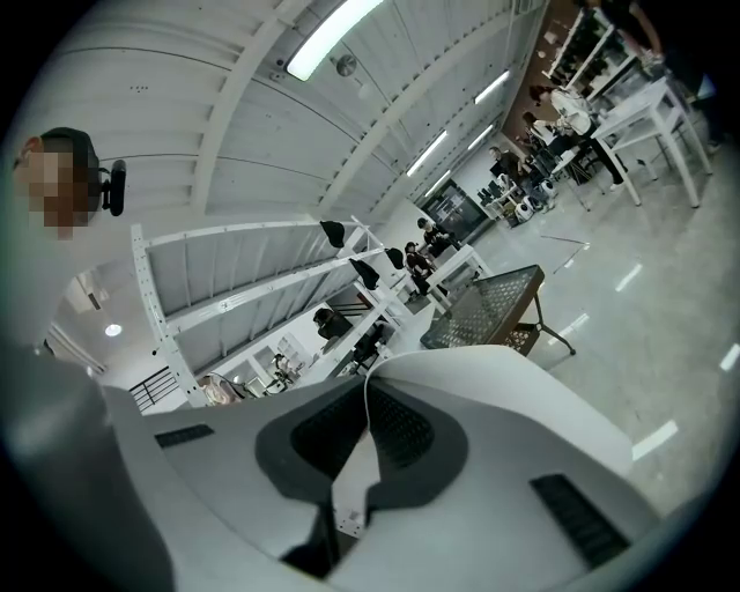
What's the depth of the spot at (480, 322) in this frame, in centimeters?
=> About 77.4 cm
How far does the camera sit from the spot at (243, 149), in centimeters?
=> About 112.9 cm
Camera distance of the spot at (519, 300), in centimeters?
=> About 62.2 cm
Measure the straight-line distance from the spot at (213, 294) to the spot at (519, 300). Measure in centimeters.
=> About 174.8 cm
